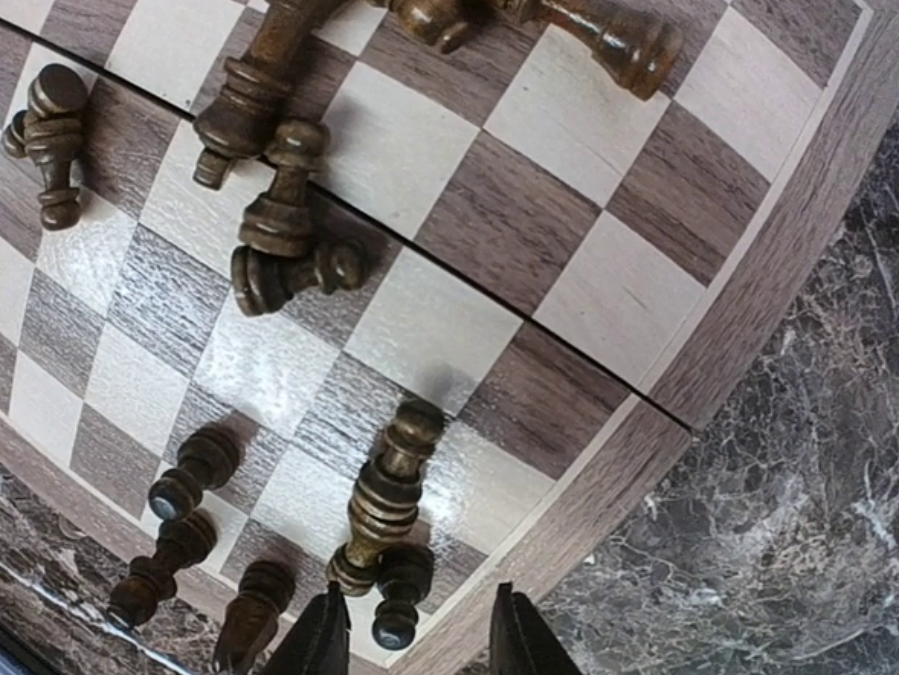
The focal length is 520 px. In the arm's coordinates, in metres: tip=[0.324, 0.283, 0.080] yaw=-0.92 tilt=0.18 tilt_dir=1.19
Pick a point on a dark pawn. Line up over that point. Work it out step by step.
Dark pawn: at (209, 457)
Where the gripper would land: (433, 510)
Error right in the image ≈ -0.056 m
Error up in the image ≈ 0.015 m
Image right, in the arm's axes = (cos(yaw), sin(yaw)) = (cos(-0.92), sin(-0.92)) = (0.606, -0.796)
Image up, in the arm's axes = (-sin(yaw), cos(yaw)) = (0.796, 0.606)
Move = error right · image right + error up · image up = -0.056 · (0.606, -0.796) + 0.015 · (0.796, 0.606) = (-0.022, 0.054) m
Target = tip + move = (0.324, 0.283) + (-0.022, 0.054) = (0.302, 0.337) m
Distance to move = √((-0.022)² + 0.054²) = 0.058 m
Lined up before the move (within 0.02 m)? 0.058 ≥ 0.02, so no
